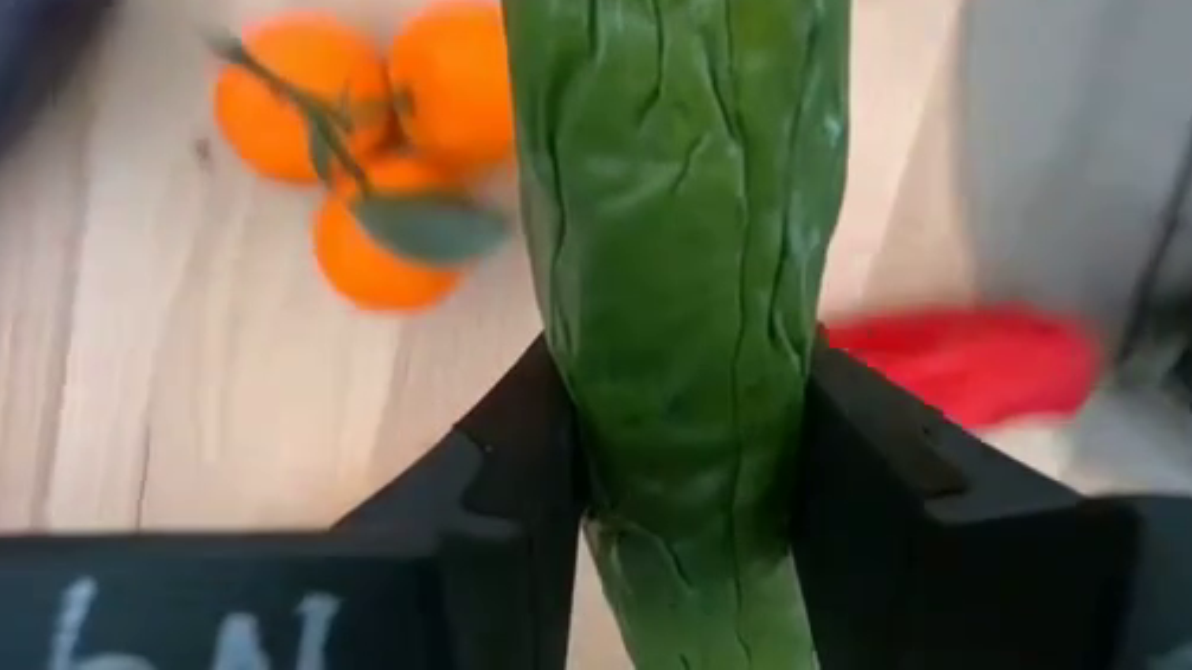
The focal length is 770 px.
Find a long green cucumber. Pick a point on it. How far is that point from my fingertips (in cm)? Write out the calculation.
Where the fingertips would meet: at (659, 375), depth ~ 10.9 cm
Long green cucumber: at (683, 174), depth ~ 6.8 cm
Ahead = object depth - fingertip depth = 6.8 - 10.9 = -4.1 cm
Right of the fingertips ~ -0.2 cm
Down from the fingertips ~ -2.5 cm
Total distance = sqrt(ahead**2 + right**2 + down**2) = sqrt((-4.1)**2 + (-0.2)**2 + (-2.5)**2) = 4.8 cm
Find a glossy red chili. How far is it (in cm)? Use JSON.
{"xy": [963, 358], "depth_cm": 23.0}
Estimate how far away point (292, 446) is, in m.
0.236
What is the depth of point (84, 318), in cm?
22.2
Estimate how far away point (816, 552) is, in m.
0.077
